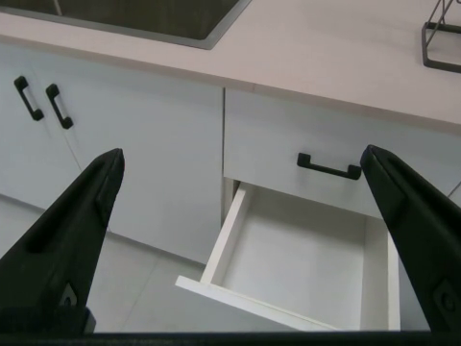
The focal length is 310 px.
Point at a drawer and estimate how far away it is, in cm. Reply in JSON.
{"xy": [302, 269], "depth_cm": 69.3}
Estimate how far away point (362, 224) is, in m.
0.76
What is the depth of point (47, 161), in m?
0.81
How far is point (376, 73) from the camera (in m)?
0.47
